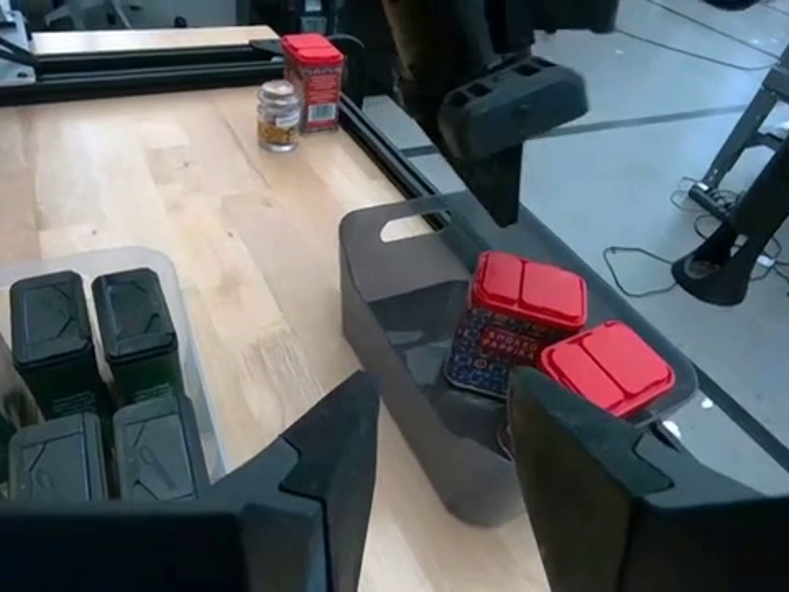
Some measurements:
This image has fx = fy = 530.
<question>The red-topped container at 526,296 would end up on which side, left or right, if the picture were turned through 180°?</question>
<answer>left</answer>
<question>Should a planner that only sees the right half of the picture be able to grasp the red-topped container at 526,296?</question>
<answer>yes</answer>
